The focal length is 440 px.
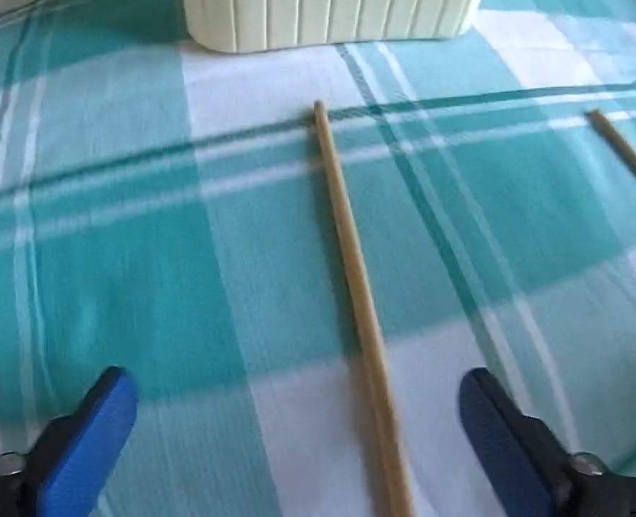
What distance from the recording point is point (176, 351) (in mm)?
132

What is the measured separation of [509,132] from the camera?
0.19 metres

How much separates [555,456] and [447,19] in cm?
20.9

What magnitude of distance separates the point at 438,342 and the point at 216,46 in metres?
0.16

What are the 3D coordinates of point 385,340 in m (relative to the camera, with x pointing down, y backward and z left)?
(0.026, -0.139, -0.022)

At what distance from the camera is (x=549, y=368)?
13.8cm

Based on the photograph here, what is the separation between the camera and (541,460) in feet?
0.23

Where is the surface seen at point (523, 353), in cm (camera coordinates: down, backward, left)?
(3.3, -14.0, -7.2)

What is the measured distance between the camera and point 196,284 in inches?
5.60

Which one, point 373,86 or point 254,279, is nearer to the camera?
point 254,279

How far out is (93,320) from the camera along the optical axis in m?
0.13

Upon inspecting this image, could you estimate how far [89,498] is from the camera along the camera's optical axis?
7.3 centimetres

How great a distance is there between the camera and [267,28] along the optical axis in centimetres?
18.2

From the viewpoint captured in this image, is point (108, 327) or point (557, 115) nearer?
point (108, 327)

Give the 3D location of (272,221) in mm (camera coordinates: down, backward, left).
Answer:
(-13, -155, 16)

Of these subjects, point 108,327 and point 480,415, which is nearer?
point 480,415

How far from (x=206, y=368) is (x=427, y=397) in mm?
70

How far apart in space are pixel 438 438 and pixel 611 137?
0.19 m

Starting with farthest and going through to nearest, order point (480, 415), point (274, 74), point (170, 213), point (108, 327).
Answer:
point (274, 74) > point (170, 213) > point (108, 327) > point (480, 415)

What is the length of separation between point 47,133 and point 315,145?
0.396 ft

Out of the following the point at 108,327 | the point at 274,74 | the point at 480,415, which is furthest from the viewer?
the point at 274,74

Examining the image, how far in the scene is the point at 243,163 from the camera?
0.17 meters

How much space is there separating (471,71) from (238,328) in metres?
0.17
